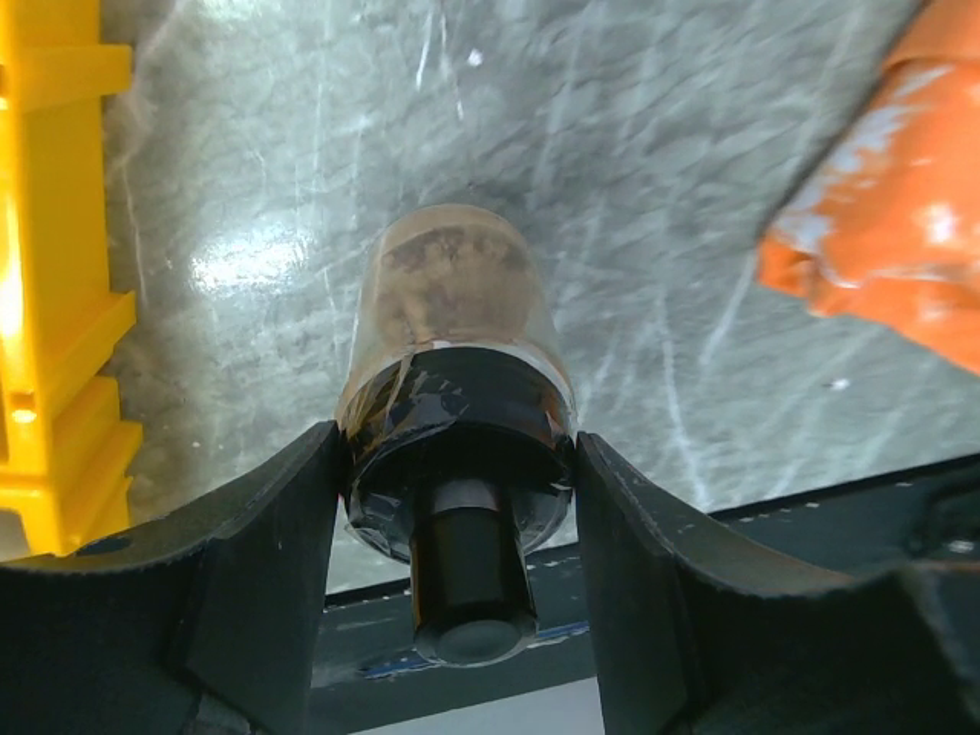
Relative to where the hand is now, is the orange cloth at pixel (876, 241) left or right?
right
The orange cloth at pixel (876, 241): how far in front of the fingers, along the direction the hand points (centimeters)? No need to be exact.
approximately 9 centimeters
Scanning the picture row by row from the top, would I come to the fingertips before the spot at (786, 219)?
no
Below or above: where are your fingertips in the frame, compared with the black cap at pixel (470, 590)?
above
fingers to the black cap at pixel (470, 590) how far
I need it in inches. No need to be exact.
approximately 2 inches
